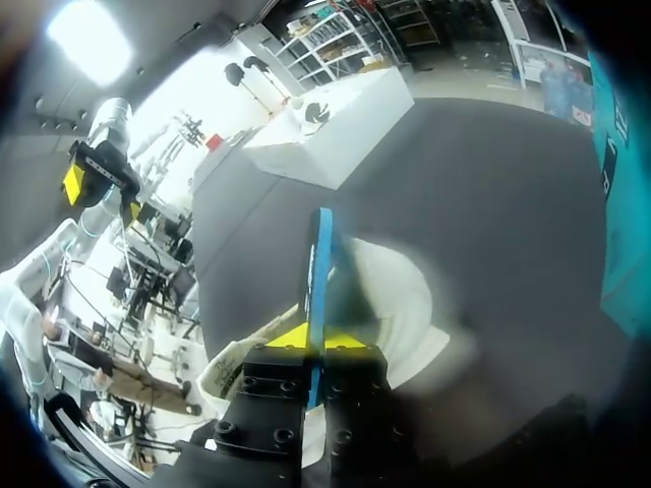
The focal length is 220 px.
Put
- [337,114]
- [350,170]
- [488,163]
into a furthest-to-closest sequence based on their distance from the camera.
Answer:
1. [350,170]
2. [337,114]
3. [488,163]

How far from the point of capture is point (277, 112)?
400.8 cm

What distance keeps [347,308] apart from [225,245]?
17.90 inches

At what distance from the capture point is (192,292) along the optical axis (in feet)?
5.286

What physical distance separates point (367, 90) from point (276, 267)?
0.339 metres

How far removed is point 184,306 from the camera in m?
1.603

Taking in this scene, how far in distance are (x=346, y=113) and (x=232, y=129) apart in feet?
14.464

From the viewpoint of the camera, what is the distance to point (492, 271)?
0.146 metres

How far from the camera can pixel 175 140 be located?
5.750 feet

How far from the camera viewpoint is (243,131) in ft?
4.908

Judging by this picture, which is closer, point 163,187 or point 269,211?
point 269,211

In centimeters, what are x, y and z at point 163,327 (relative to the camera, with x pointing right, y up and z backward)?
(-228.5, -119.8, -237.7)

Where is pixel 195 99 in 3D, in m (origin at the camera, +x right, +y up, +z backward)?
(-2.397, 2.866, -2.934)

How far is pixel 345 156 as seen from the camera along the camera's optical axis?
0.324 meters

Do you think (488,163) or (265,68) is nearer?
(488,163)

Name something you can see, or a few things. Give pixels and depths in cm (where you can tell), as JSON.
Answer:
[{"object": "sneaker", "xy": [398, 296]}, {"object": "blue strip", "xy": [321, 265], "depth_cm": 9.8}]

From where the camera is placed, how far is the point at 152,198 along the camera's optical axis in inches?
102.91

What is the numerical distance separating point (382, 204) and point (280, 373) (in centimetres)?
24.4
